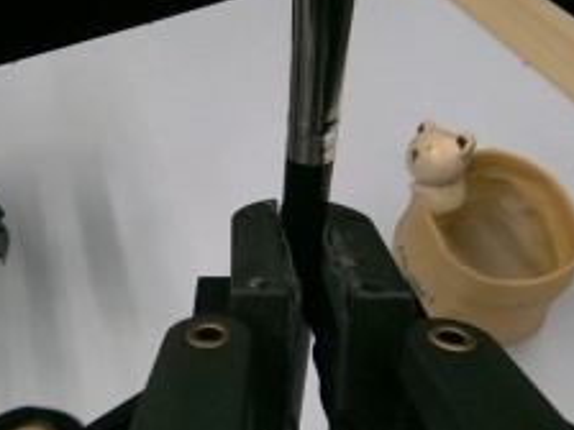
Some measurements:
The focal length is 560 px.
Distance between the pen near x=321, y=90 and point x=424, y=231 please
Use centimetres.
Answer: Approximately 19.1 cm.
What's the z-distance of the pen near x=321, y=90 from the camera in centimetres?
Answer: Approximately 7.7 cm.
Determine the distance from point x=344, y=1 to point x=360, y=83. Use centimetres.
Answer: Approximately 37.4 cm.
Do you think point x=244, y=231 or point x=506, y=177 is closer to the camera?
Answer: Point x=244, y=231.
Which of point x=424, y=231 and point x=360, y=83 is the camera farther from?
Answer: Point x=360, y=83.
